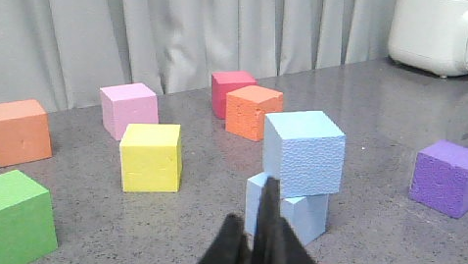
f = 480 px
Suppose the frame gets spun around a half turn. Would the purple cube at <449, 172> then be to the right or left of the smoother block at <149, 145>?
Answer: left
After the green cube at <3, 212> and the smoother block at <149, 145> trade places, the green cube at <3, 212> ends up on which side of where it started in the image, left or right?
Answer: right
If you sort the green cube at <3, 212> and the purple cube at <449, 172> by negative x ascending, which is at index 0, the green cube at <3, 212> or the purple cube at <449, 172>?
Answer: the purple cube
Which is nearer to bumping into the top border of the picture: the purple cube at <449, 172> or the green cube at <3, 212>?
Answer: the purple cube
